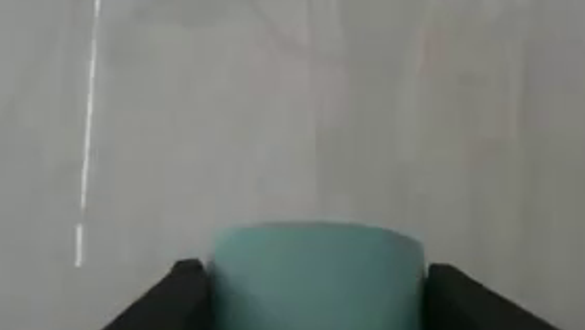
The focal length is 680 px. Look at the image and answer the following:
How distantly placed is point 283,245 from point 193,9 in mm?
49

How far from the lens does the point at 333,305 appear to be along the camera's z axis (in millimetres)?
92

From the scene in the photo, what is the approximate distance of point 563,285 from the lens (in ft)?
0.355

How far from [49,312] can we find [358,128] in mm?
58

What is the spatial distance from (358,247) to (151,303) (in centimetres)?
2.9

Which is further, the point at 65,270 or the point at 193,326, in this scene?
the point at 65,270

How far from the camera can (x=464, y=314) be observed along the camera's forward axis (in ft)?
0.285

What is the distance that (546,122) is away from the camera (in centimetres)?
11.7

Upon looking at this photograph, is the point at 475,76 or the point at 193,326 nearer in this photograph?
the point at 193,326

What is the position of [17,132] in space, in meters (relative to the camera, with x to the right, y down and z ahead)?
(-0.046, -0.005, 0.110)

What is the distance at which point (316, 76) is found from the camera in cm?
11.7

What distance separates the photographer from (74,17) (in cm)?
11.8

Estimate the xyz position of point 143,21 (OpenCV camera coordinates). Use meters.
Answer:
(-0.026, -0.025, 0.118)

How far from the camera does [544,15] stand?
12.3cm

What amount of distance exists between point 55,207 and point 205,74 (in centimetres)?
3.3

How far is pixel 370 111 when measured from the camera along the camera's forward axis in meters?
0.115

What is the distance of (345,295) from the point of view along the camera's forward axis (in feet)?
0.304

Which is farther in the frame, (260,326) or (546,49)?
(546,49)

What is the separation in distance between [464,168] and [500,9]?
0.031 meters

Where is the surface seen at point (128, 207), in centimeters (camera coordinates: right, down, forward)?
(-2.6, 0.7, 10.7)

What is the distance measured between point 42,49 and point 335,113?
0.170 ft
